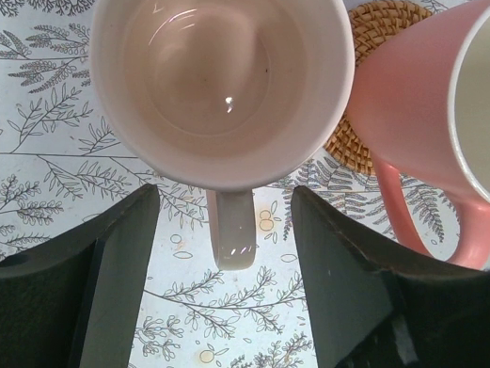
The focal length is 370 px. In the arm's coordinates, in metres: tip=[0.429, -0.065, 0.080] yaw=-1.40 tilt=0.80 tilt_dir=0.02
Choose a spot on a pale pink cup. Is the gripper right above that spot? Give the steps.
Pale pink cup: at (221, 53)
Spot straight below the gripper: (223, 193)
Gap right in the picture ~ 0.005 m
Gap up in the picture ~ 0.064 m
Picture right, in the arm's axes = (cos(yaw), sin(yaw)) = (cos(-1.40), sin(-1.40)) = (0.170, -0.985)
Picture up, in the arm's axes = (-sin(yaw), cos(yaw)) = (0.985, 0.170)
Move = gap right * picture right + gap up * picture up = 0.005 * (0.170, -0.985) + 0.064 * (0.985, 0.170) = (0.064, 0.006) m
New position = tip + move = (0.429, -0.065) + (0.064, 0.006) = (0.493, -0.059) m
Length of the move = sqrt(0.064**2 + 0.006**2) = 0.064 m
Lined up (within 0.02 m)? 0.064 >= 0.02, so no
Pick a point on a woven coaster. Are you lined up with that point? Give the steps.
Woven coaster: at (371, 24)
Spot straight below the gripper: (223, 193)
Gap right in the picture ~ 0.097 m
Gap up in the picture ~ 0.086 m
Picture right, in the arm's axes = (cos(yaw), sin(yaw)) = (cos(-1.40), sin(-1.40)) = (0.170, -0.985)
Picture up, in the arm's axes = (-sin(yaw), cos(yaw)) = (0.985, 0.170)
Move = gap right * picture right + gap up * picture up = 0.097 * (0.170, -0.985) + 0.086 * (0.985, 0.170) = (0.101, -0.081) m
New position = tip + move = (0.429, -0.065) + (0.101, -0.081) = (0.530, -0.146) m
Length of the move = sqrt(0.101**2 + (-0.081)**2) = 0.129 m
Lined up (within 0.02 m)? 0.129 >= 0.02, so no
